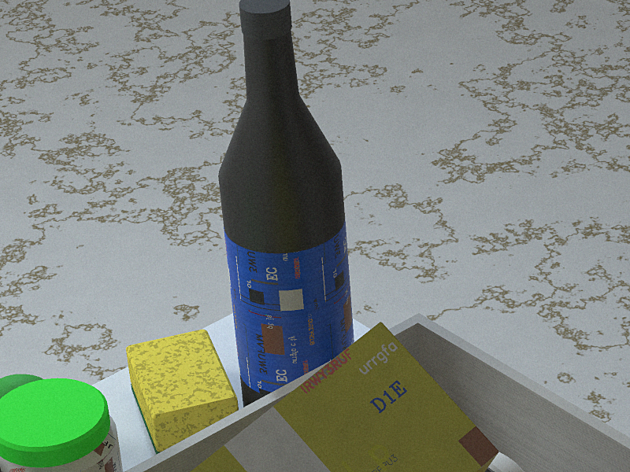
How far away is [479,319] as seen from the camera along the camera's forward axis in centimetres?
271.4

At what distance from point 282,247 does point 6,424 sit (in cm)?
19.8

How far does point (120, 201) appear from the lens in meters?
3.030

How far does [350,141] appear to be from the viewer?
3133 millimetres

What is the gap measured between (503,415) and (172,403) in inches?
8.41

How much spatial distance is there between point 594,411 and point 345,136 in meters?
0.768

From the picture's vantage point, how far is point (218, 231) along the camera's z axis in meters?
2.942

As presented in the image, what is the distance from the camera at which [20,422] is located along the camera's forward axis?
122.6 centimetres

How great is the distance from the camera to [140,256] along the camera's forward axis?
2902 millimetres

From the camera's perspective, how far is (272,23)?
123.0 cm

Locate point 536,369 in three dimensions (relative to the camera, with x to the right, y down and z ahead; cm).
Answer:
(27.4, 16.5, 261.3)

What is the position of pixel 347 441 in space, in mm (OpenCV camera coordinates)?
(17, 109, 1122)

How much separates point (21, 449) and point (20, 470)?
0.016 metres

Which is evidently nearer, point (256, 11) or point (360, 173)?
point (256, 11)

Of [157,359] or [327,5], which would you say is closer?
[157,359]

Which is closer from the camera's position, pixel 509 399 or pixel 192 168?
pixel 509 399

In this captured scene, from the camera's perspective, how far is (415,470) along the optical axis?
112.1cm
